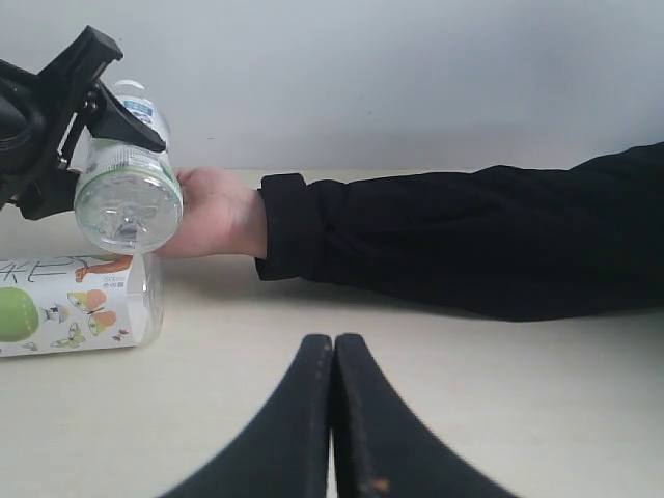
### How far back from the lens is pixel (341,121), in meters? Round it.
That's 0.65 m.

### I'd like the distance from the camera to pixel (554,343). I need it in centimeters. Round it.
About 40 cm.

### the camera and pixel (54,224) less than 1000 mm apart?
yes

